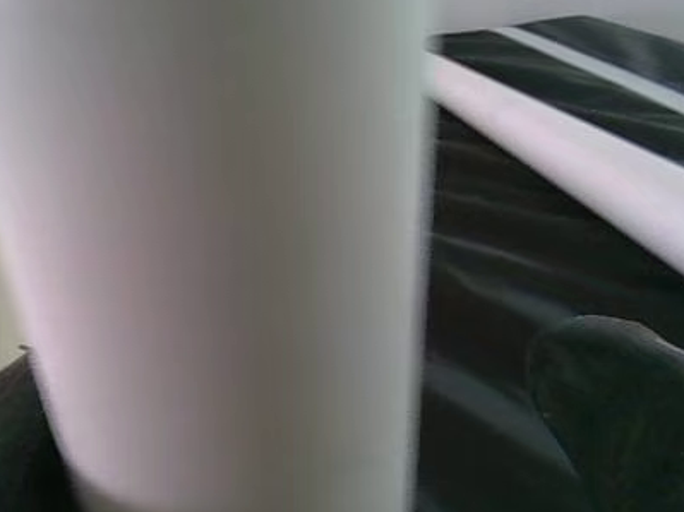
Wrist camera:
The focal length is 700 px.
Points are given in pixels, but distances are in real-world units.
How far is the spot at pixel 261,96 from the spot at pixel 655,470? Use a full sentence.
The real-world distance between the spot at pixel 261,96 and the spot at pixel 655,470 is approximately 54 mm.
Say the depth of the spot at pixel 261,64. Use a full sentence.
Relative to the camera, the spot at pixel 261,64 sits at a depth of 54 mm.
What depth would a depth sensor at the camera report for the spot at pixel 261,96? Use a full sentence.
The spot at pixel 261,96 appears at a camera distance of 55 mm.
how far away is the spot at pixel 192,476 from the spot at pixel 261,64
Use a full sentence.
The distance from the spot at pixel 261,64 to the spot at pixel 192,476 is 36 mm.
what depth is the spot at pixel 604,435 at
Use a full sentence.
Measured from the camera, the spot at pixel 604,435 is 80 mm away.
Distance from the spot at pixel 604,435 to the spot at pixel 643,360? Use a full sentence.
Between the spot at pixel 643,360 and the spot at pixel 604,435, the distance is 10 mm.
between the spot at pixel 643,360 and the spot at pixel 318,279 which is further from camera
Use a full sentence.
Comparing the spot at pixel 643,360 with the spot at pixel 318,279, the object at greater depth is the spot at pixel 643,360.
